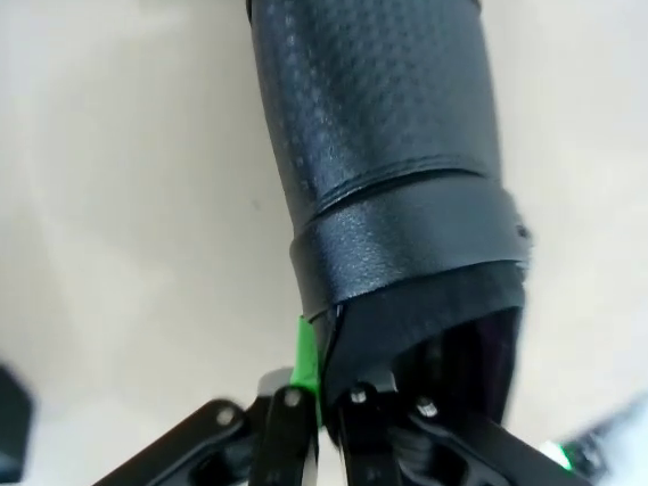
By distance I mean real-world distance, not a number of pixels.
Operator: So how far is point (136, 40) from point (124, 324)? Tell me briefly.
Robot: They're about 16.0 cm apart.
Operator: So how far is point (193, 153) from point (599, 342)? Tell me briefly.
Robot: They're about 37.1 cm apart.
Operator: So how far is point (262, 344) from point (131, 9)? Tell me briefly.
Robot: They're about 19.9 cm apart.
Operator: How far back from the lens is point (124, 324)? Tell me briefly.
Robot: I'd say 22.5 cm.
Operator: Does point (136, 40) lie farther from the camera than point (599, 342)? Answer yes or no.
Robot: No.
